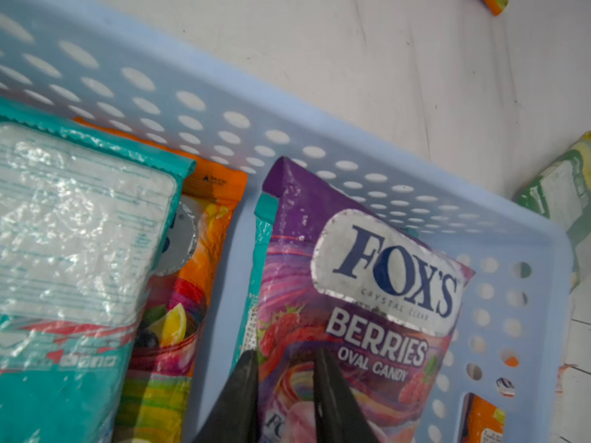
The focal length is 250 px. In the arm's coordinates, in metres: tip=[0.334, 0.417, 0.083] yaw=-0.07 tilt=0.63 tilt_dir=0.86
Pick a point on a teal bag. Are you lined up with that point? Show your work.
Teal bag: at (61, 197)
Spot straight below the gripper: (287, 363)
Gap right in the image ~ -0.078 m
Gap up in the image ~ 0.058 m
Image right, in the arm's axes = (cos(yaw), sin(yaw)) = (cos(-0.07), sin(-0.07)) = (0.998, -0.070)
Image up, in the arm's axes = (-sin(yaw), cos(yaw)) = (0.070, 0.998)
Move = gap right * image right + gap up * image up = -0.078 * (0.998, -0.070) + 0.058 * (0.070, 0.998) = (-0.074, 0.063) m
Target = tip + move = (0.334, 0.417) + (-0.074, 0.063) = (0.260, 0.480) m
Distance to move = sqrt((-0.074)**2 + 0.063**2) = 0.097 m
Lined up (within 0.02 m)? 0.097 >= 0.02, so no
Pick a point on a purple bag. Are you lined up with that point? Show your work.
Purple bag: at (361, 292)
Spot straight below the gripper: (287, 363)
Gap right in the image ~ 0.022 m
Gap up in the image ~ 0.027 m
Image right, in the arm's axes = (cos(yaw), sin(yaw)) = (cos(-0.07), sin(-0.07)) = (0.998, -0.070)
Image up, in the arm's axes = (-sin(yaw), cos(yaw)) = (0.070, 0.998)
Move = gap right * image right + gap up * image up = 0.022 * (0.998, -0.070) + 0.027 * (0.070, 0.998) = (0.024, 0.025) m
Target = tip + move = (0.334, 0.417) + (0.024, 0.025) = (0.358, 0.442) m
Distance to move = sqrt(0.024**2 + 0.025**2) = 0.035 m
Lined up (within 0.02 m)? 0.035 >= 0.02, so no
